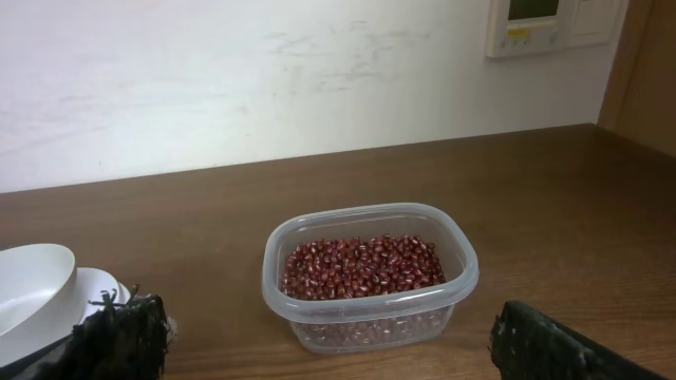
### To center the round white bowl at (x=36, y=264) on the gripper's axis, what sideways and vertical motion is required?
It's 25.9 centimetres left and 10.9 centimetres down in the gripper's frame.

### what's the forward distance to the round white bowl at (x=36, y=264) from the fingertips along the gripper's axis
Estimated 16.6 centimetres.

